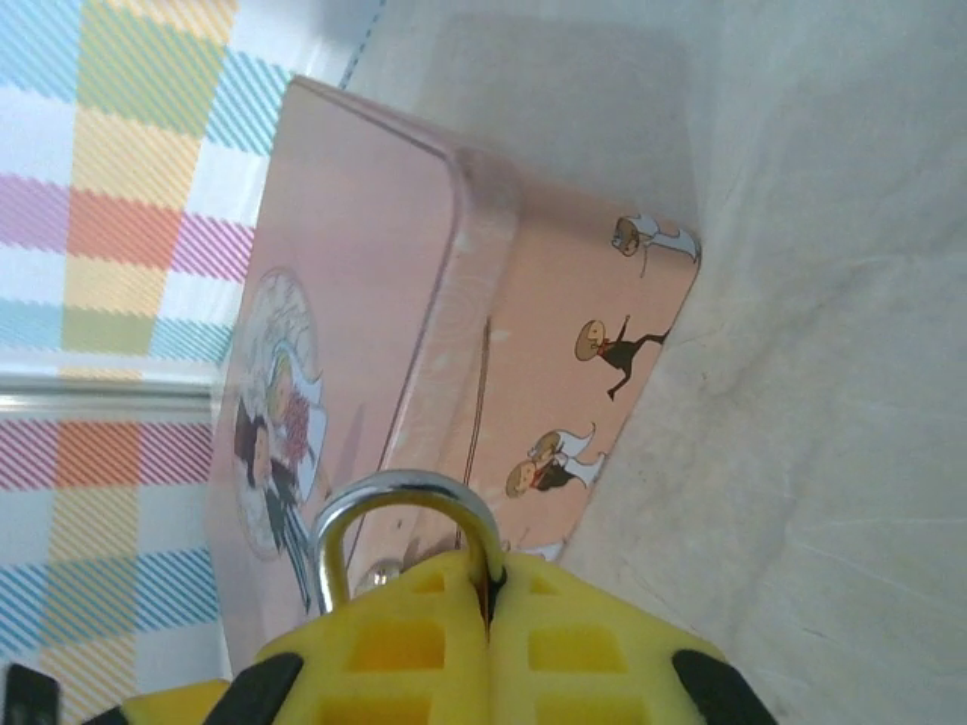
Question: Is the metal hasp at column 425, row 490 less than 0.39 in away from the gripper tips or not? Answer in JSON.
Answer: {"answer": false}

